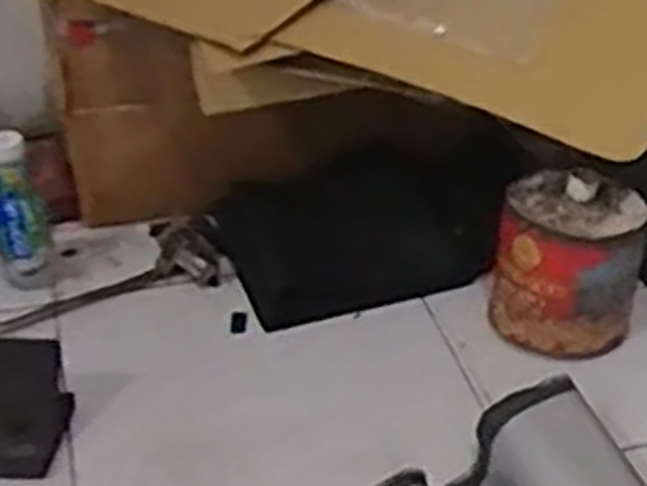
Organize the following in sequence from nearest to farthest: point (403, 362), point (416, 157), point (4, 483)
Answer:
point (4, 483)
point (403, 362)
point (416, 157)

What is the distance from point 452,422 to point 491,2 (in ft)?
1.411

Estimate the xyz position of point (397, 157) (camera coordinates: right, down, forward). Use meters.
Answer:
(0.084, -0.095, 1.274)

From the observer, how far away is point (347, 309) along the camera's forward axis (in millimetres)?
1223

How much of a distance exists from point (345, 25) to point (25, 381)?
455 mm

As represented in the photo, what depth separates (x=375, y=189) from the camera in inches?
51.70

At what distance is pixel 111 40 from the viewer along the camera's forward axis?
120.9 cm

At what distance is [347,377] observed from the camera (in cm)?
113.1

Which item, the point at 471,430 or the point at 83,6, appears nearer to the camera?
the point at 471,430

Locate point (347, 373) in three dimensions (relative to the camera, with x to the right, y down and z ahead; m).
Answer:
(0.024, 0.132, 1.139)

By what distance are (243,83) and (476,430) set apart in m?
0.406

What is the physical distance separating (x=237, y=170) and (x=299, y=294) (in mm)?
186

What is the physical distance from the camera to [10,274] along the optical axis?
48.49 inches

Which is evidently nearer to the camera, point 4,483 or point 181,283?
point 4,483

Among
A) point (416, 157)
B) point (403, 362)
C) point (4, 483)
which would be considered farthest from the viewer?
point (416, 157)

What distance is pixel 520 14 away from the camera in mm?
1143

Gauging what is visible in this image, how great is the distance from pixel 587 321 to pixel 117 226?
1.807 feet

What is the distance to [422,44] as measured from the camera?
1121 mm

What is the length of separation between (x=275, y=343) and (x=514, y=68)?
1.215 ft

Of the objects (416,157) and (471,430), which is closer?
(471,430)

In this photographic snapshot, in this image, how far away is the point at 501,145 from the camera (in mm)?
1218

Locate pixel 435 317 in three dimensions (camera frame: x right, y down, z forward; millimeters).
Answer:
(119, 79, 1202)

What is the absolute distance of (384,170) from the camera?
129.3 centimetres
